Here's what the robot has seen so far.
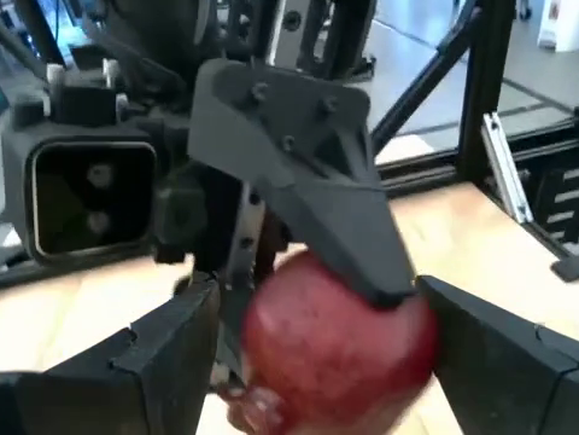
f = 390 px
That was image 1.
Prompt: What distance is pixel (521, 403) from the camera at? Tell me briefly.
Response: About 66 millimetres.

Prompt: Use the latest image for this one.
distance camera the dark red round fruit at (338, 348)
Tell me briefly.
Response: 78 millimetres, roughly.

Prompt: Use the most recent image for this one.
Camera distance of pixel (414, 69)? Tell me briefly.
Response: 3087 millimetres, roughly.

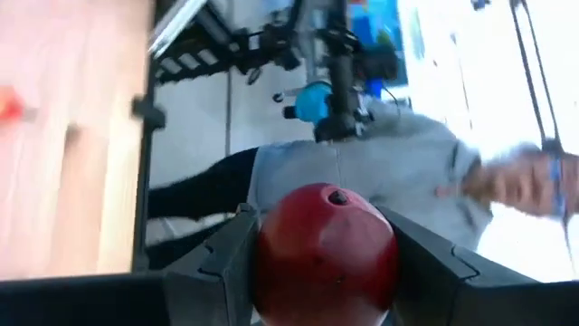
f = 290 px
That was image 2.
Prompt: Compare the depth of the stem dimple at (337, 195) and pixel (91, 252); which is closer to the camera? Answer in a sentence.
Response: Pretty sure it's the stem dimple at (337, 195).

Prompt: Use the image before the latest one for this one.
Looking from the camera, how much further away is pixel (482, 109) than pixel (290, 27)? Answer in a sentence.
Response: It's 400 millimetres deeper.

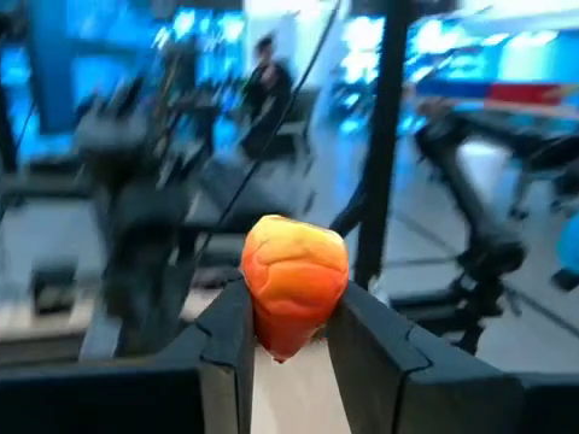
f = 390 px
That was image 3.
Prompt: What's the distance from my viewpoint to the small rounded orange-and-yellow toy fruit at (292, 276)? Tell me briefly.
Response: Depth: 88 millimetres.

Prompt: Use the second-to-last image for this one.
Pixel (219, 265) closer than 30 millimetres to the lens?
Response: nope

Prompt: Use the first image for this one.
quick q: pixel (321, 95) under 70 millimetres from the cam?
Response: nope

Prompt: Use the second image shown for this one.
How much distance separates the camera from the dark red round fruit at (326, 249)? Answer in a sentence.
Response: Its depth is about 73 millimetres.

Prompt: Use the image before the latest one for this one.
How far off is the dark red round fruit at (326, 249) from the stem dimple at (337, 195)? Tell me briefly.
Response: Best guess: 17 millimetres.

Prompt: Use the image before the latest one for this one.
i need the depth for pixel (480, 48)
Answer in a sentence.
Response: It's roughly 2433 millimetres from the lens.

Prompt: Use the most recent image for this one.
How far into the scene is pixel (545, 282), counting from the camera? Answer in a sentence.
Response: It's roughly 2591 millimetres from the lens.

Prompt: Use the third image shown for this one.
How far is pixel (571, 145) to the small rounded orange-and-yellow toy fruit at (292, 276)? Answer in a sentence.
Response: It comes to 583 millimetres.

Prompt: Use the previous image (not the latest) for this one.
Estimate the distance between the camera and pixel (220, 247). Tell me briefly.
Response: Approximately 73 millimetres.

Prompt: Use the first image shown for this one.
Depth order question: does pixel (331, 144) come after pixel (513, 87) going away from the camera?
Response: nope

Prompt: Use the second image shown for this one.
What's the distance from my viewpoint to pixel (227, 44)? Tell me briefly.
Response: Roughly 564 millimetres.

